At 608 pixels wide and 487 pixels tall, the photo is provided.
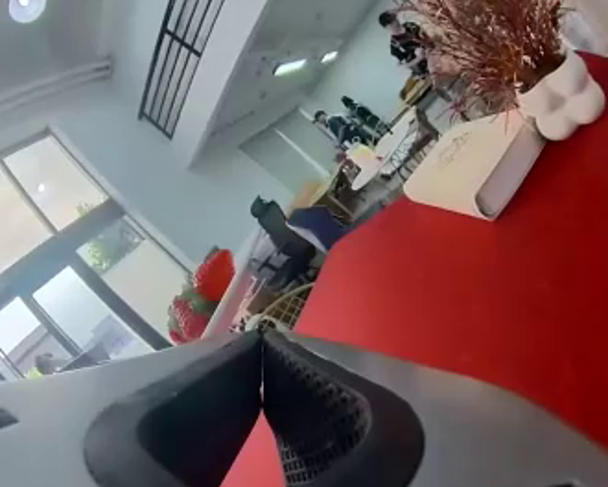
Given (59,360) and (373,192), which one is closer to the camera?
(59,360)

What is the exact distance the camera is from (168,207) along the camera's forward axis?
352.1 cm

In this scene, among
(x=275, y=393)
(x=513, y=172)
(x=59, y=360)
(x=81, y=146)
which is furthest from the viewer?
(x=81, y=146)

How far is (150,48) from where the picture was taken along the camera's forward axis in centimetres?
293.4

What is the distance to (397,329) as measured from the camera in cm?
33.8

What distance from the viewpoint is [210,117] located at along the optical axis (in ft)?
10.94

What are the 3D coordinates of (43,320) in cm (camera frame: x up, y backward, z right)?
(-99.0, -233.0, -285.1)

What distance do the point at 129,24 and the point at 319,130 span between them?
378.5cm

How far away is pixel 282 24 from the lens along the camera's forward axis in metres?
3.17

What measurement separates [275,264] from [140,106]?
10.943ft

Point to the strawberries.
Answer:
[212, 277]

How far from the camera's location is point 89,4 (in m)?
2.34

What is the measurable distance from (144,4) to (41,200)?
9.917 feet

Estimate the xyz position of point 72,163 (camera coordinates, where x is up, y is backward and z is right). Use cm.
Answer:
(107.1, -309.7, -334.8)

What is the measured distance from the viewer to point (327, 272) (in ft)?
2.25

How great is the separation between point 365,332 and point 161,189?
3900 millimetres

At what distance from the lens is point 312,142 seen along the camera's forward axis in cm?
519.2

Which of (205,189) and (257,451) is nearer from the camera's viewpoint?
(257,451)
